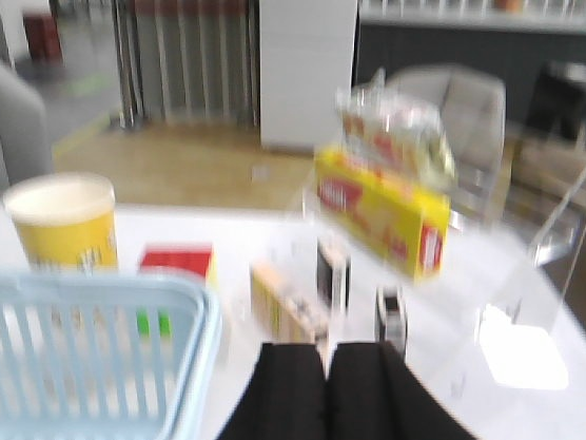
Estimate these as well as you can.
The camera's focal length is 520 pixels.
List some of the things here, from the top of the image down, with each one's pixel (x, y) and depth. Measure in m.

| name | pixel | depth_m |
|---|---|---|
| plastic snack bag | [401, 134] | 0.535 |
| yellow and white cup | [62, 222] | 0.564 |
| yellow and red box | [405, 223] | 0.520 |
| red box | [197, 260] | 0.663 |
| small black and white box | [333, 261] | 0.566 |
| green object | [142, 318] | 0.477 |
| small black and white box | [391, 324] | 0.497 |

